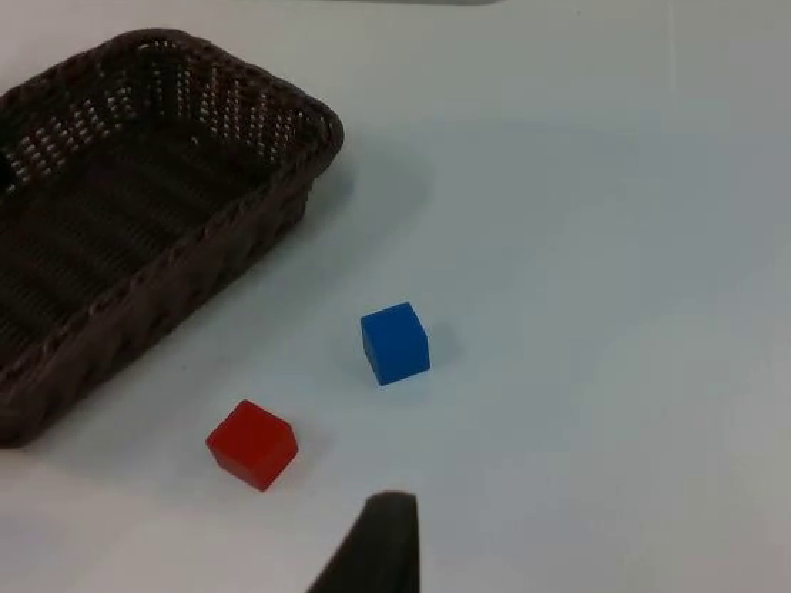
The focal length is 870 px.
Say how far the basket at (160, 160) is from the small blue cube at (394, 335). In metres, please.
0.232 m.
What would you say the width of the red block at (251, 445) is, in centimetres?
3.8 cm.
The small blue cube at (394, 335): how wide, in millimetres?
34 mm.
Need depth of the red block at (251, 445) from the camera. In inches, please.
16.6 in.
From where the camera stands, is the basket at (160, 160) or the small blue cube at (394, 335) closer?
The small blue cube.
